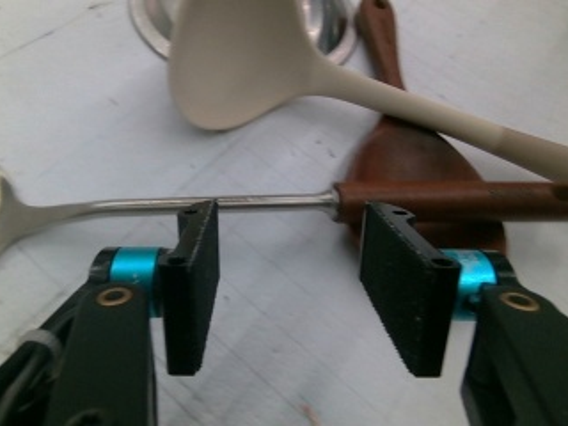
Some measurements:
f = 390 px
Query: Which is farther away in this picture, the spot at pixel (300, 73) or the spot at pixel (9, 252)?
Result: the spot at pixel (300, 73)
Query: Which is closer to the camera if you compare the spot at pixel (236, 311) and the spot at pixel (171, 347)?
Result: the spot at pixel (171, 347)
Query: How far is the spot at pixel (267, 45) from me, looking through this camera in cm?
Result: 18.6 cm
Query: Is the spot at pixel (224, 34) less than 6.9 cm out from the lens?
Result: no
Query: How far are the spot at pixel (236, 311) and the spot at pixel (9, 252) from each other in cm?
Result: 9.6 cm
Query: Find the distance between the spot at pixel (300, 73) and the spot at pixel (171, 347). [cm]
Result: 16.2 cm
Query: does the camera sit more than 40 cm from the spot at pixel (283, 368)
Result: no
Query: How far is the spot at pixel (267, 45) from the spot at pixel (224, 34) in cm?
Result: 2.4 cm
